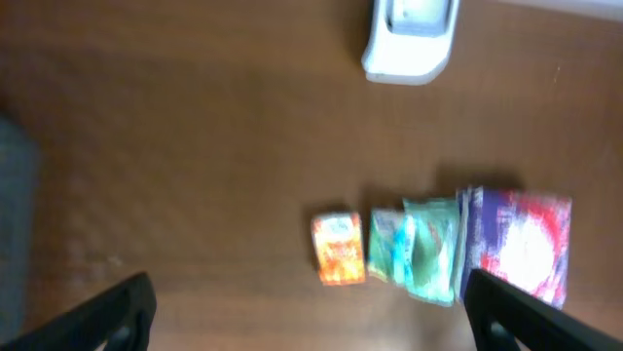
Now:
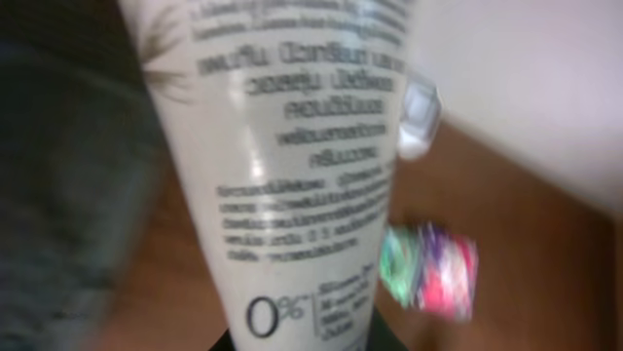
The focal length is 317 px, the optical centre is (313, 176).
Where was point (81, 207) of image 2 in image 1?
out of view
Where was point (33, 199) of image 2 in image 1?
out of view
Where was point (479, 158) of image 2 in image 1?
[559, 45]
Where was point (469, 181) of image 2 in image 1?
[544, 90]
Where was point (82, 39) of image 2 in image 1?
out of view
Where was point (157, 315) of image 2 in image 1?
out of view
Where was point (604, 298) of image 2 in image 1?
out of view
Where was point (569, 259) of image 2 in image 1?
out of view
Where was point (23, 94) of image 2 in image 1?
out of view
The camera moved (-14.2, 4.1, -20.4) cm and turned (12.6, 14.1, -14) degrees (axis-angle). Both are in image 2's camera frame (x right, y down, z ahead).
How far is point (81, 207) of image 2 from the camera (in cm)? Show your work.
In image 1: out of view, so can't triangulate
Estimated depth ≈ 41.2 cm
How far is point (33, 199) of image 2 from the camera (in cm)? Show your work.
In image 1: out of view, so can't triangulate
Estimated depth ≈ 39.4 cm
